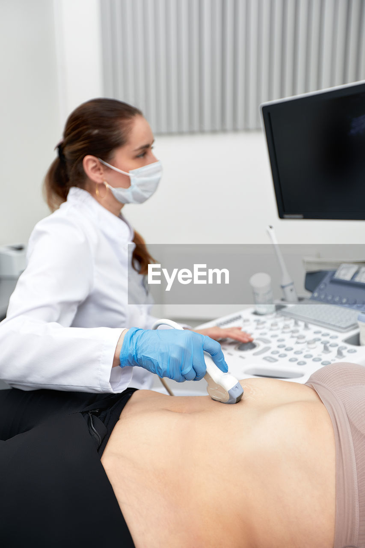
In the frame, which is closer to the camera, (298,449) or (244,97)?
(298,449)

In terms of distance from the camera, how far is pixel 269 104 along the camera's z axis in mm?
1505

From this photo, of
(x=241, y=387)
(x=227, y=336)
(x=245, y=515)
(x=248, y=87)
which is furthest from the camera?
(x=248, y=87)

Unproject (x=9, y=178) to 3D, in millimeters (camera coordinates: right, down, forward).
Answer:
(-949, -522, 2326)

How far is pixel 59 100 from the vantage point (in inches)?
109

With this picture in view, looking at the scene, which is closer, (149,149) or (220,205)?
(149,149)

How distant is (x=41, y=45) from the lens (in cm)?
255

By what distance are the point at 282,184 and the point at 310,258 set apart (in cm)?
31

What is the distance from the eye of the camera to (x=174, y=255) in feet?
8.93

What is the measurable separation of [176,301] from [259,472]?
2.16 metres

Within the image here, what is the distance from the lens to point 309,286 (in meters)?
1.70

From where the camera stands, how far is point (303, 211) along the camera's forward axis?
62.4 inches

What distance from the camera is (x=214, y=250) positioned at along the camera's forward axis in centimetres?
269

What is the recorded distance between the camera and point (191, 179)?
2650 millimetres

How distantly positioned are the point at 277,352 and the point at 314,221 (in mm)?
1516

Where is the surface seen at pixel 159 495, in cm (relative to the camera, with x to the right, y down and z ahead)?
(-4, 35, 68)

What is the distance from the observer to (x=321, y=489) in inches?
24.6

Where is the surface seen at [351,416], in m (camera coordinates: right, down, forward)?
(0.27, 0.23, 0.68)

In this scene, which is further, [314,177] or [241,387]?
[314,177]

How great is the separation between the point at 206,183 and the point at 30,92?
1161mm

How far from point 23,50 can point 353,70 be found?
1823mm

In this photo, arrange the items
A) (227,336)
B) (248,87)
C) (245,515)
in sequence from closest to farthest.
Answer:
(245,515), (227,336), (248,87)

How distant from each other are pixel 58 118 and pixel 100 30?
0.59 m
